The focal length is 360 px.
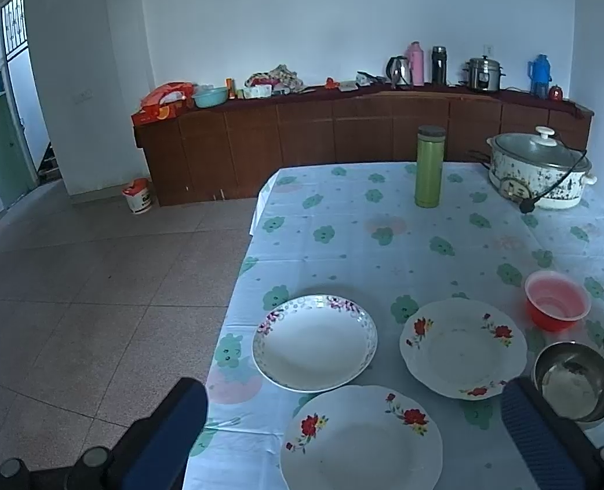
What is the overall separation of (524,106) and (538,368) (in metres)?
2.436

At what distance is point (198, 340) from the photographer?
165.1 cm

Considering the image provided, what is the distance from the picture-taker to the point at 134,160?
3.227 meters

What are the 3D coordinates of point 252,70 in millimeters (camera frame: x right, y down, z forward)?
(-443, -1428, 2656)

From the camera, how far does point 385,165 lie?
101.6 cm

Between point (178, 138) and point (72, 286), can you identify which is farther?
point (178, 138)

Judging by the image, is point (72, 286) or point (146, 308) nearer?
point (146, 308)

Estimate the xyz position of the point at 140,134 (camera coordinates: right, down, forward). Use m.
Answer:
(-1.344, -0.919, 2.617)

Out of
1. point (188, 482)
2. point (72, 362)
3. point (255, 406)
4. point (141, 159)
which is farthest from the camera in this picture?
point (141, 159)

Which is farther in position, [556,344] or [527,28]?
[527,28]

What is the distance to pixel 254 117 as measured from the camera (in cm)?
247.0

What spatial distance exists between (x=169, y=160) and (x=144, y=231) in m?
0.602

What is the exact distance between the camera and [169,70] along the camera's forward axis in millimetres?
2732

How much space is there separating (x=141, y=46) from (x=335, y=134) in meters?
1.965

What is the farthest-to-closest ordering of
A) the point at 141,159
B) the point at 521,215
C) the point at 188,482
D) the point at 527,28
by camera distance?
the point at 141,159 → the point at 527,28 → the point at 521,215 → the point at 188,482

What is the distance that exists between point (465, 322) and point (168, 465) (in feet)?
1.596

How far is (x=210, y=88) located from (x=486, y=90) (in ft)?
6.997

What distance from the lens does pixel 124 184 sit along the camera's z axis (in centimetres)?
340.6

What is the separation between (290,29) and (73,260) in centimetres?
249.6

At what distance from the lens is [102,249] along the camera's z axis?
2.558 m

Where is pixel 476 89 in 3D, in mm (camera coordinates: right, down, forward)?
(1216, -1171, 2180)

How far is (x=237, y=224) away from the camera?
252.7cm

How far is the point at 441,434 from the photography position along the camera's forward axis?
13.74 inches
